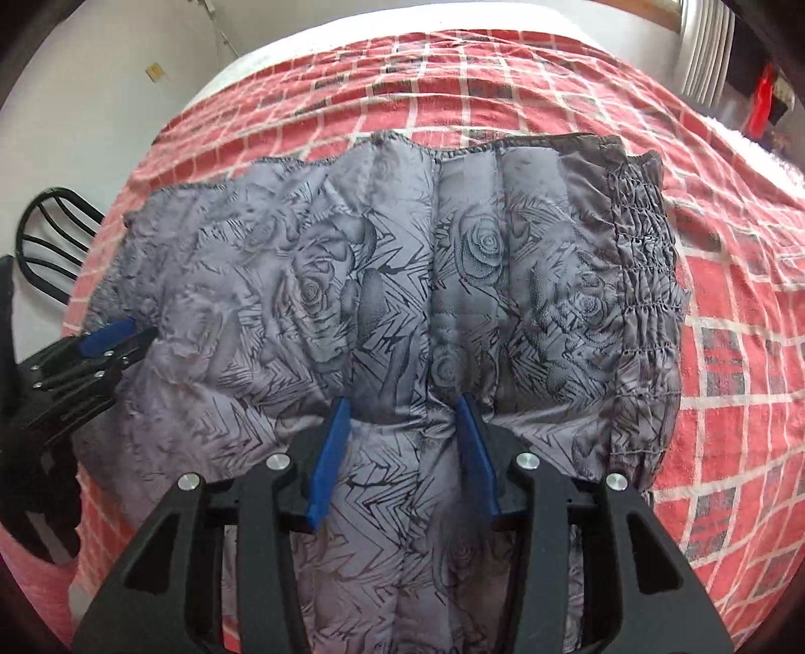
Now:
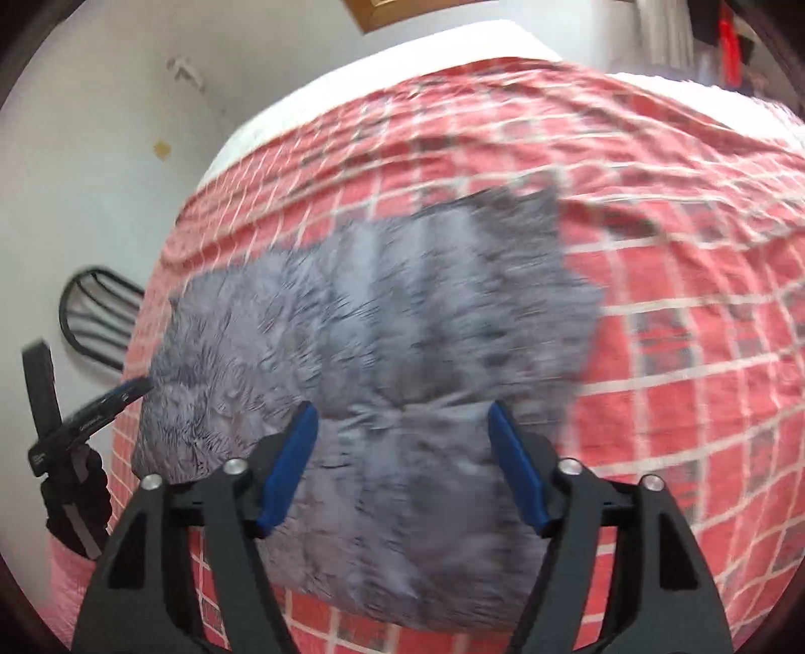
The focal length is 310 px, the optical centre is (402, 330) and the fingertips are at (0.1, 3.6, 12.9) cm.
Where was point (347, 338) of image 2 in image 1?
[394, 306]
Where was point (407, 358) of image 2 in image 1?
[477, 346]
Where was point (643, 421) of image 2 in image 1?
[701, 443]
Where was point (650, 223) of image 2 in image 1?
[718, 238]
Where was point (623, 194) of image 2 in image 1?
[690, 201]
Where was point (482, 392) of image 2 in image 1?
[578, 405]
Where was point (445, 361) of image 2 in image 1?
[530, 358]
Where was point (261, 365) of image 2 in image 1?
[239, 316]
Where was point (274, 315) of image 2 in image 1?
[262, 241]
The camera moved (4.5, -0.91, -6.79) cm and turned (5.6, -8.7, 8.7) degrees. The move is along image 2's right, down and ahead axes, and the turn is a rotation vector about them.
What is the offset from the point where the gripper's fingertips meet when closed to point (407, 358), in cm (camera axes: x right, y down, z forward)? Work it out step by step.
In image 1: (477, 346)
Lens distortion: small
Corrected for the turn = (477, 346) rotated by (-5.6, 8.7, -8.7) degrees = (534, 362)
Shift in x = 534 - 407 = 127 px
Pixels from centre = 534 - 402 = 132 px
Depth = (focal length * move right - pixels from centre * move ahead) / shift = (310 * 4.5 - 132 * (-6.79)) / 127 = (1395 - (-896.28)) / 127 = 2291.28 / 127 = 18.0 cm
Right of the camera = (x - centre x) * depth / focal length = (407 - 402) * 18.0 / 310 = 0.3 cm
Down from the camera = (y - centre y) * depth / focal length = (358 - 330) * 18.0 / 310 = 1.6 cm
From the fingertips = (right, down, depth) - fingertips = (0.3, 1.6, 18.0) - (0.1, 3.6, 12.9) = (0.2, -2.0, 5.1) cm
If I closed now, would that point be between the fingertips? no
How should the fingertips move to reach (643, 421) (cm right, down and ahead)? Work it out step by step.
In image 1: (701, 443)
Lens distortion: too large to triangulate
Depth by eye ~ 13.6 cm
Right of the camera ~ 14.2 cm
Down from the camera ~ 5.4 cm
From the fingertips = (right, down, depth) - fingertips = (14.2, 5.4, 13.6) - (0.1, 3.6, 12.9) = (14.1, 1.8, 0.7) cm
If I closed now, would that point be between the fingertips? no
